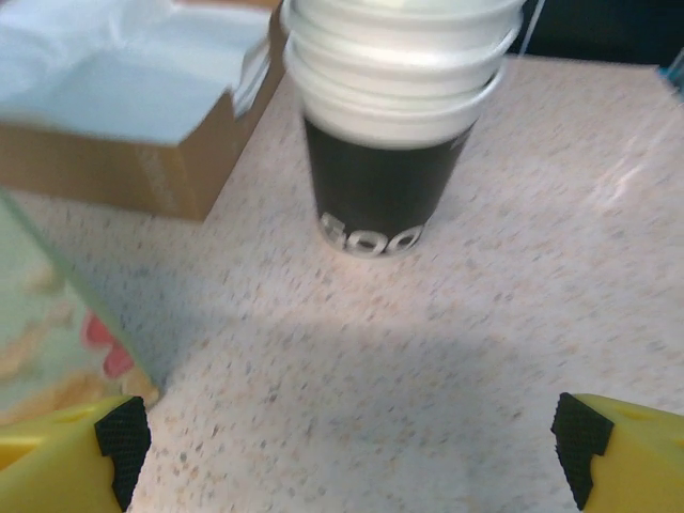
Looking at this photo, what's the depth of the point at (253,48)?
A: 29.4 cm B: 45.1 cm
A: 29.4 cm
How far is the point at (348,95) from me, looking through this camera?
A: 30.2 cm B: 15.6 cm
B: 15.6 cm
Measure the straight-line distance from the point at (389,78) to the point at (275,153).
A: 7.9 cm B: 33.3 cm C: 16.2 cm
C: 16.2 cm
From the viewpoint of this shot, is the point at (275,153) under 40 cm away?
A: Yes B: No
A: Yes
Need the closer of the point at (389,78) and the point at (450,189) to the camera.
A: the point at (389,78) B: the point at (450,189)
A: the point at (389,78)
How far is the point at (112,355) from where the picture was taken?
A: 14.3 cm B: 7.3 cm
A: 14.3 cm
